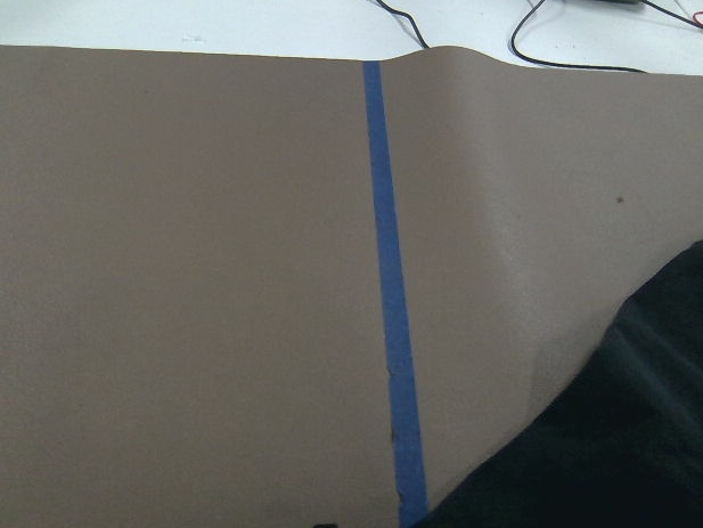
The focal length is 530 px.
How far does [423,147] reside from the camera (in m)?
0.28

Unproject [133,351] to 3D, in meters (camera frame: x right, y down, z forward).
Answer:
(-0.083, 0.033, 0.200)

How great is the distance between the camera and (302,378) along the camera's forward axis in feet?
0.65

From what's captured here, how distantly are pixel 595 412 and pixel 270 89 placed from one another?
0.23m

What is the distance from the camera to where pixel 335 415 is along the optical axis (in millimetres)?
190

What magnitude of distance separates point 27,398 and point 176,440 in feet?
0.19

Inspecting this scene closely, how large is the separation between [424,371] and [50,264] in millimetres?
162

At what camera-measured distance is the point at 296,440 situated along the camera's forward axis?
0.18 m

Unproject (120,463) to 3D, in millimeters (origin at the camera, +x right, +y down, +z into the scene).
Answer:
(-77, 67, 175)

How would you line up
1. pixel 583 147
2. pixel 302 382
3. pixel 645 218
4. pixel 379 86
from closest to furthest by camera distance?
1. pixel 302 382
2. pixel 645 218
3. pixel 583 147
4. pixel 379 86

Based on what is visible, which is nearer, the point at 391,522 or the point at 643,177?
the point at 391,522

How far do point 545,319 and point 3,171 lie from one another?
259mm

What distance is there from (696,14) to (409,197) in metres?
0.60

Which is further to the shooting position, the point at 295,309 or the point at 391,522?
the point at 295,309

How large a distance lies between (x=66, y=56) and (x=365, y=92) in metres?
0.18

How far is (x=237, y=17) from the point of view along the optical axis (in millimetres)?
555

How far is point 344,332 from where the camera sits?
0.694 ft

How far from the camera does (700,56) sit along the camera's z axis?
57.6 cm

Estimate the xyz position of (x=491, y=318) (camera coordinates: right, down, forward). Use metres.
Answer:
(0.058, 0.023, 0.220)

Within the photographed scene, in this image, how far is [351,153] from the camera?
27.8cm

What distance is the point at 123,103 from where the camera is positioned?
0.29 metres

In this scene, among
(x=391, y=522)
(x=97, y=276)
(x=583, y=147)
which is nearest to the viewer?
(x=391, y=522)

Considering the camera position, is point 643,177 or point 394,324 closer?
point 394,324
